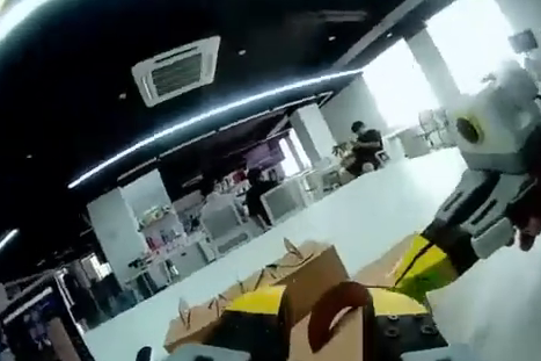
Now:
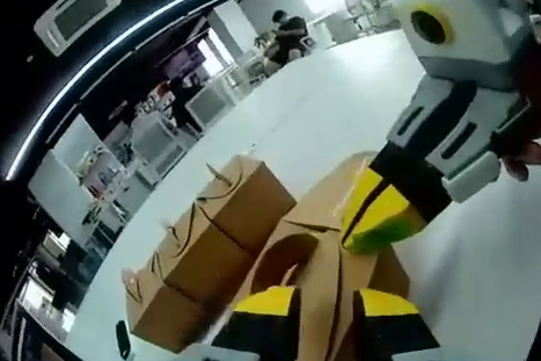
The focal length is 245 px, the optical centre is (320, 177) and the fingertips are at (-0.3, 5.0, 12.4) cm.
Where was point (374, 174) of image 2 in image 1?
[424, 239]
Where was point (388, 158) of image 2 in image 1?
[435, 228]
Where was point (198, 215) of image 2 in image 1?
[266, 276]
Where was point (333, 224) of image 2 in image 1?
[385, 283]
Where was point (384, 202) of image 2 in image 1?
[428, 256]
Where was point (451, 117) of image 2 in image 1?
[482, 197]
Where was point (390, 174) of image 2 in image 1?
[435, 238]
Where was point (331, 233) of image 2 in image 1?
[381, 288]
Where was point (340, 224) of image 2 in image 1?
[392, 279]
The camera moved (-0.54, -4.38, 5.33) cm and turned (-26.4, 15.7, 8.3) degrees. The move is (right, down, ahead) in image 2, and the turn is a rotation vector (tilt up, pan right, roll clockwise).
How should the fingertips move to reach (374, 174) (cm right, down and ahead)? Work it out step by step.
Same point in image 1: (424, 239)
Lens distortion: too large to triangulate
Depth ≈ 15.0 cm
Right of the camera = (x - centre x) · depth / focal length = (374 - 320) · 15.0 / 245 = 3.3 cm
Down from the camera = (y - centre y) · depth / focal length = (174 - 177) · 15.0 / 245 = -0.2 cm
From the fingertips = (right, down, depth) - fingertips = (3.3, -0.2, 15.0) - (-0.3, 5.0, 12.4) = (3.6, -5.2, 2.6) cm
Would closing now pinch that exact spot? no
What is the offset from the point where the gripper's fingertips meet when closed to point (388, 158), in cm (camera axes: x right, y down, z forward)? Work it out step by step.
Same point in image 1: (435, 228)
Lens distortion: too large to triangulate
Depth ≈ 14.9 cm
Right of the camera ≈ 4.3 cm
Down from the camera ≈ -1.2 cm
From the fingertips = (right, down, depth) - fingertips = (4.3, -1.2, 14.9) - (-0.3, 5.0, 12.4) = (4.6, -6.2, 2.5) cm
Would closing now pinch that exact spot? no
